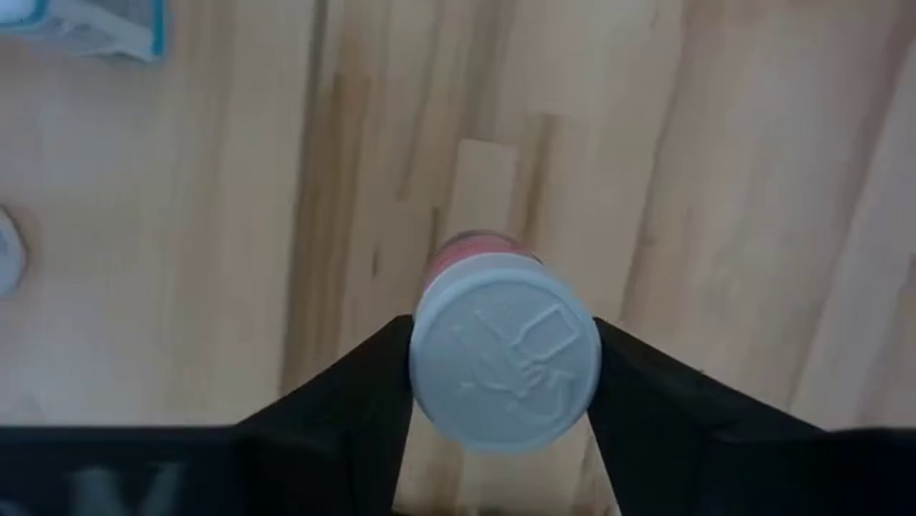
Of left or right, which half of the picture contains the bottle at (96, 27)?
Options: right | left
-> left
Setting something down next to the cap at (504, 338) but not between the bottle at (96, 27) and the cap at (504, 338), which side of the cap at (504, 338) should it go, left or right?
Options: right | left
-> right
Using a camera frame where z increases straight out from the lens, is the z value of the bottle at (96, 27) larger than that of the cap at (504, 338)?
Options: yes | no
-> yes
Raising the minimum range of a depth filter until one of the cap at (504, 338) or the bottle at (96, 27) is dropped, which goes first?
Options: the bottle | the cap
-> the cap
